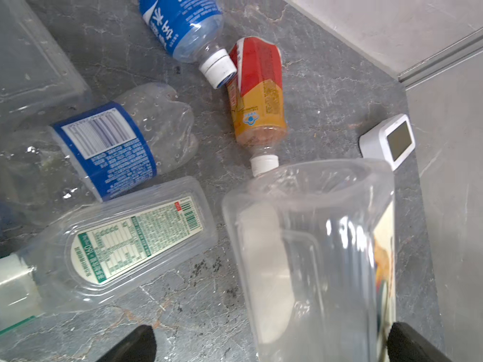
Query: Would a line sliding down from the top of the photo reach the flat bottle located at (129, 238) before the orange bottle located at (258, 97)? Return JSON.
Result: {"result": "no"}
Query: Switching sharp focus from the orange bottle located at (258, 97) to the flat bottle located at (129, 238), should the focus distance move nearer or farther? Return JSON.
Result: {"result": "nearer"}
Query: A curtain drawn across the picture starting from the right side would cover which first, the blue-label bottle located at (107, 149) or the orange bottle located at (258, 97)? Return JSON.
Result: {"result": "the orange bottle"}
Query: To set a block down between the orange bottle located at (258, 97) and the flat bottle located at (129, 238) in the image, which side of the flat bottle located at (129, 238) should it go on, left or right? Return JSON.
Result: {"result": "right"}
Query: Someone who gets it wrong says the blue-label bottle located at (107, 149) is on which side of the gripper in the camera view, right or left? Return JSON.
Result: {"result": "right"}
